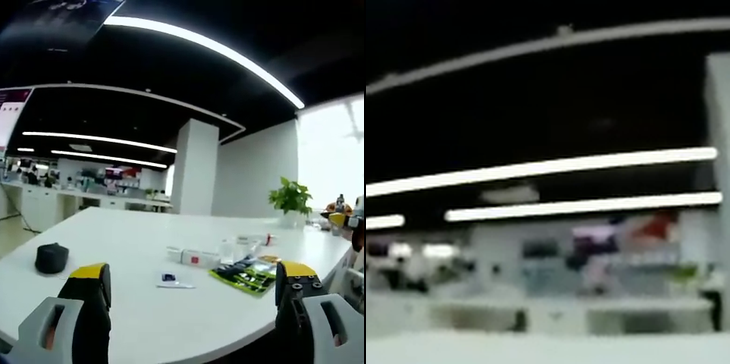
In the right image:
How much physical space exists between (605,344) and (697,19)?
8.060ft

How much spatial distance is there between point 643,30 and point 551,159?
2781 millimetres

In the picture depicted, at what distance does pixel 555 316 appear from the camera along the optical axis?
248.2 cm

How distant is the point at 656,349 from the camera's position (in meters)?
0.883

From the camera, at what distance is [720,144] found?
3.063 metres

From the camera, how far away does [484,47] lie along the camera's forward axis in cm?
302.1

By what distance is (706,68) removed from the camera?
3.076m

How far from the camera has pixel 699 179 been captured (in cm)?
484.6

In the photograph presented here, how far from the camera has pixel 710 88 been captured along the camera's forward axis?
3.086 meters

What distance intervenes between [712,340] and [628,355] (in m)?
0.291

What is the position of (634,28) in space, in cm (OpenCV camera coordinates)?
(65.5, -111.7, 269.9)

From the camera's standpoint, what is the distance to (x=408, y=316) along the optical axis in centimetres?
278.3

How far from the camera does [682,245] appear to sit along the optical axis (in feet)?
15.926

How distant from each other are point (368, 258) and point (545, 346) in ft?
14.920

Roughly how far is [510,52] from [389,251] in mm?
3261

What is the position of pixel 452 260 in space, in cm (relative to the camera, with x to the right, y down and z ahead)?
(-125.7, 103.8, 506.4)

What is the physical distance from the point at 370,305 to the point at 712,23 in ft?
11.317

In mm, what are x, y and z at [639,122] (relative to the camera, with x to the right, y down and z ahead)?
(1029, -674, 4313)
